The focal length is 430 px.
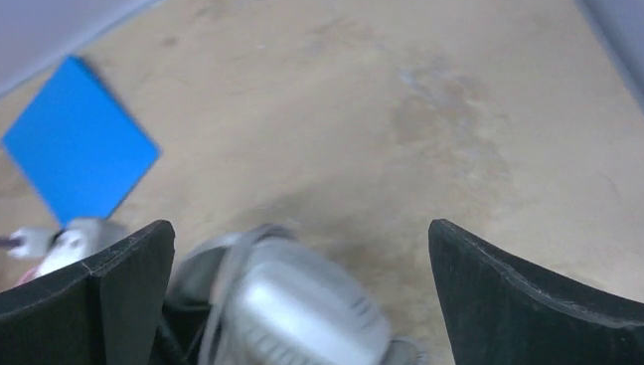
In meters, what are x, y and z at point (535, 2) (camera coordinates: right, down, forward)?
(0.190, -0.161, 0.390)

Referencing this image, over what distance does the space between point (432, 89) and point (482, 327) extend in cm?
32.8

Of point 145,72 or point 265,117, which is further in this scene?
point 145,72

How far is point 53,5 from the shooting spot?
1.810 feet

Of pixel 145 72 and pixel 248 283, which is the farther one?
pixel 145 72

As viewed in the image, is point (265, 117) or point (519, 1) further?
point (265, 117)

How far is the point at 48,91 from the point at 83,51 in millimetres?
75

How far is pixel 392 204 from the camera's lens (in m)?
0.393

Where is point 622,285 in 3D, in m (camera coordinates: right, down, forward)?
(0.219, 0.075, 0.320)

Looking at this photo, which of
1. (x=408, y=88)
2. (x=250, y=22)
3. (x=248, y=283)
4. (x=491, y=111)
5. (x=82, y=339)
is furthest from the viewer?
(x=250, y=22)

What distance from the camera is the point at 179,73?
20.43 inches

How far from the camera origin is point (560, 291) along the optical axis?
0.281ft

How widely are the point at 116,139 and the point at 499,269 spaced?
520mm

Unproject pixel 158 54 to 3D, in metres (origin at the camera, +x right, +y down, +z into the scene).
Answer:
(-0.208, -0.163, 0.539)

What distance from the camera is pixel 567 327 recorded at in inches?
2.86

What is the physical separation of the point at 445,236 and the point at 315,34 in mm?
376

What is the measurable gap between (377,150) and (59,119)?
1.415 feet

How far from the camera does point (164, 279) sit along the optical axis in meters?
0.135

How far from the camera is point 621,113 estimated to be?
1.137 feet

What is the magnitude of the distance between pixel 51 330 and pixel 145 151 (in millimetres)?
463

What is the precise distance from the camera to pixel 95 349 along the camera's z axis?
0.091 m

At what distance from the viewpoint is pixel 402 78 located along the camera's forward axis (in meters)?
0.417

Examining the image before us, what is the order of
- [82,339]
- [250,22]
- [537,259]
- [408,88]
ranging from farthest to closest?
1. [250,22]
2. [408,88]
3. [537,259]
4. [82,339]
